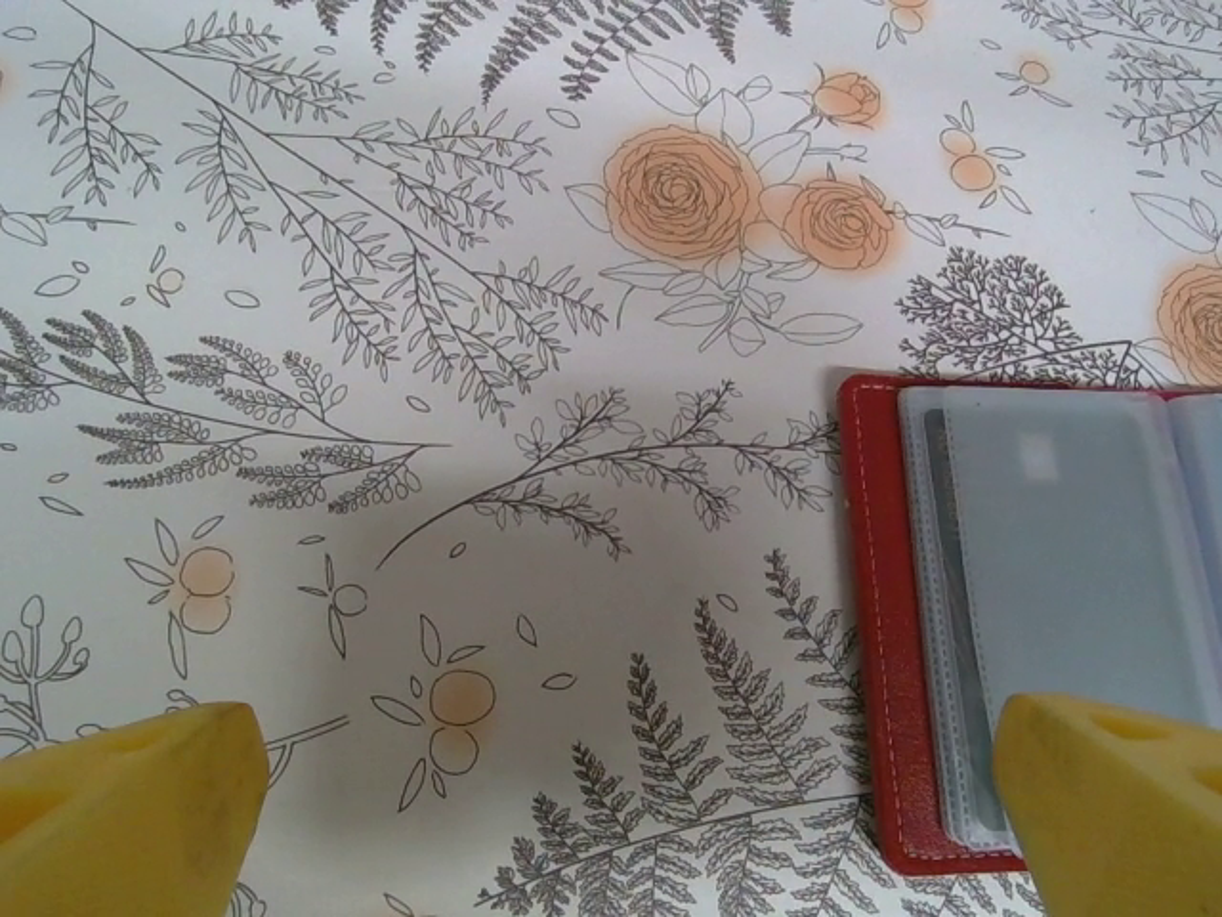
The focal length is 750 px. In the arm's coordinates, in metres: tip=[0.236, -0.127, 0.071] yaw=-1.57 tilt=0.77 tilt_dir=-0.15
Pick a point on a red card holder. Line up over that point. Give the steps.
Red card holder: at (883, 633)
Where the gripper would land: (590, 718)
Error right in the picture ≈ 0.061 m
Error up in the picture ≈ 0.016 m
Picture right, in the arm's axes = (cos(yaw), sin(yaw)) = (cos(-1.57), sin(-1.57)) = (0.001, -1.000)
Picture up, in the arm's axes = (-sin(yaw), cos(yaw)) = (1.000, 0.001)
Move = error right × picture right + error up × picture up = 0.061 × (0.001, -1.000) + 0.016 × (1.000, 0.001) = (0.016, -0.061) m
Target = tip + move = (0.236, -0.127) + (0.016, -0.061) = (0.252, -0.188) m
Length of the move = √(0.016² + (-0.061)²) = 0.063 m
Lined up already (within 0.02 m)? 0.063 ≥ 0.02, so no
